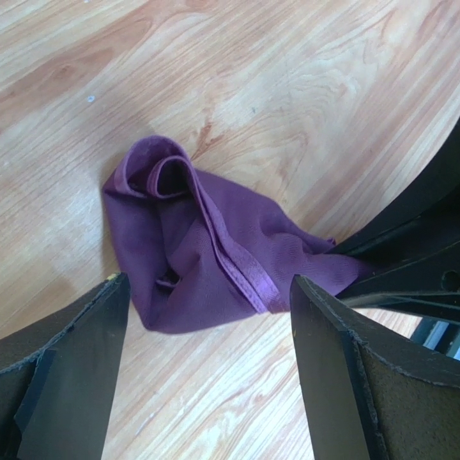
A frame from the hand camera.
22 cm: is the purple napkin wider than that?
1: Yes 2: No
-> 2: No
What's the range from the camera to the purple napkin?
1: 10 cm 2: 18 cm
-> 2: 18 cm
